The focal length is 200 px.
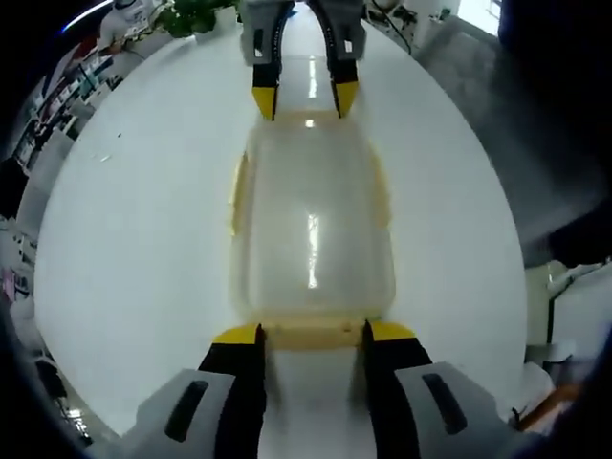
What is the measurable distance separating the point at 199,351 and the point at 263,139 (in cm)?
19.1

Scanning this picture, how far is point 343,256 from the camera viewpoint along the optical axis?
0.136 metres

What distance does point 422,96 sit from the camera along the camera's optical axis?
21.5 cm

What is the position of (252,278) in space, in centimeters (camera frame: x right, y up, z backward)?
(-4.0, -3.3, -13.2)

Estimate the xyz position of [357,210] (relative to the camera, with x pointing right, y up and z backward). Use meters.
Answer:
(0.034, 0.014, -0.149)

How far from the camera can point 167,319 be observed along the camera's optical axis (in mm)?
120

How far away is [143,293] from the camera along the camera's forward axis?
126 mm

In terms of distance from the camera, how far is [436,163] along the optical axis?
0.168 meters

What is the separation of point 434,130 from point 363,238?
0.170 m

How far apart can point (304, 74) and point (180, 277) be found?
0.290 m

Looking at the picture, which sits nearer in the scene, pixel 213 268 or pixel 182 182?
pixel 213 268

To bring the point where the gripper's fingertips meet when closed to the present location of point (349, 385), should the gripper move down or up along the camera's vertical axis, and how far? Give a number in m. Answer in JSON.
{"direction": "down", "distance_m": 0.055}

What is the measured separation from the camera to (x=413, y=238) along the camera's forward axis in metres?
0.141

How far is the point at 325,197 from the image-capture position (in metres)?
0.152

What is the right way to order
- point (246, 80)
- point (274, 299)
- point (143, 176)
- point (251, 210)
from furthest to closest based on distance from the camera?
point (246, 80) → point (143, 176) → point (251, 210) → point (274, 299)

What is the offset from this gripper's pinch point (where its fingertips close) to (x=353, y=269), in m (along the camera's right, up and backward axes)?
(0.031, 0.024, -0.009)

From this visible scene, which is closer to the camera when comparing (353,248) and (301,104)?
(353,248)

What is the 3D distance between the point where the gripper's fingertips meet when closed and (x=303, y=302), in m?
0.005

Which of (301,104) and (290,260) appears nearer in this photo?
(290,260)

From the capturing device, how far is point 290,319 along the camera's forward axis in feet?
0.392

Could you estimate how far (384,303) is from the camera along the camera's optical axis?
0.411ft

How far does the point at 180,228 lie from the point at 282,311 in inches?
4.34

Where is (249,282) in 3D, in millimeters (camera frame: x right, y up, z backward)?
(-43, -36, -131)

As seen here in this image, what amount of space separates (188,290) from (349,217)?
134mm

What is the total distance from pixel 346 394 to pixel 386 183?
16.5 centimetres

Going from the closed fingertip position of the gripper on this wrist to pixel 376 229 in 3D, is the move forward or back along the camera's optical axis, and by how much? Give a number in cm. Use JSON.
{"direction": "forward", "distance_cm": 1.9}

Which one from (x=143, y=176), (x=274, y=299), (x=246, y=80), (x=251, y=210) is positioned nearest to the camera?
(x=274, y=299)
